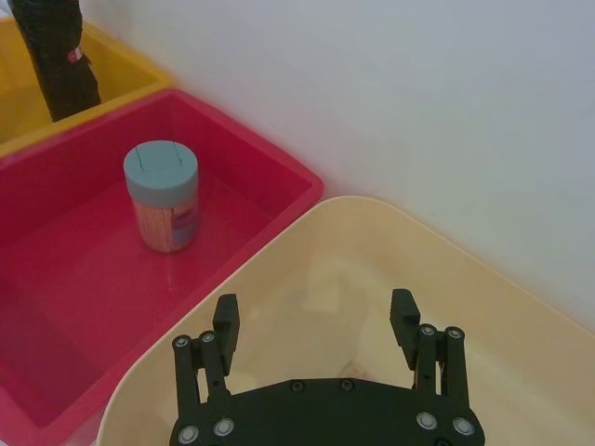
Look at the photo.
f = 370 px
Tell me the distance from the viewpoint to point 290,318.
28.4 centimetres
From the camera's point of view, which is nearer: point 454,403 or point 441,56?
point 454,403
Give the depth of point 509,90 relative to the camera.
20.0 centimetres
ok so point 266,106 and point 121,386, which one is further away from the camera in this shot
point 266,106
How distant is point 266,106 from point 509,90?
18.2 centimetres
